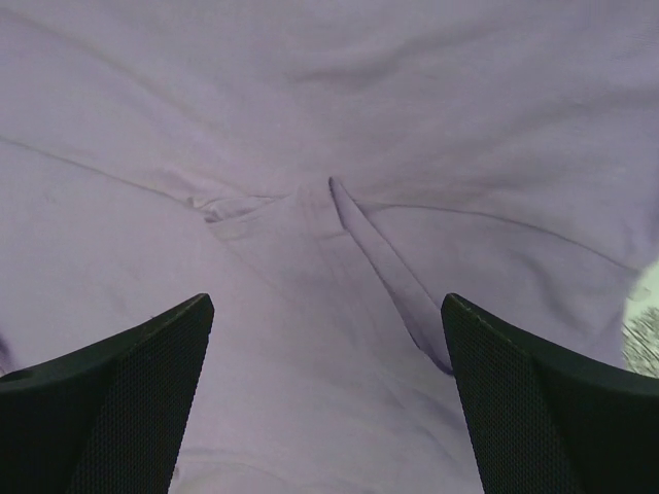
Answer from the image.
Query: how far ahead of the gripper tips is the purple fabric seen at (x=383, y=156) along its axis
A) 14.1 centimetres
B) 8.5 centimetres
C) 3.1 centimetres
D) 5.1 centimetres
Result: B)
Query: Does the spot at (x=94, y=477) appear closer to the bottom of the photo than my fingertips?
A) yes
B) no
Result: A)
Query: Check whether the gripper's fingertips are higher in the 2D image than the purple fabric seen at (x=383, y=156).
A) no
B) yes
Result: A)
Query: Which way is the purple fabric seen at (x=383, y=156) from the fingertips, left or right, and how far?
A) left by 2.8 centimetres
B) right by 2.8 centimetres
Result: B)
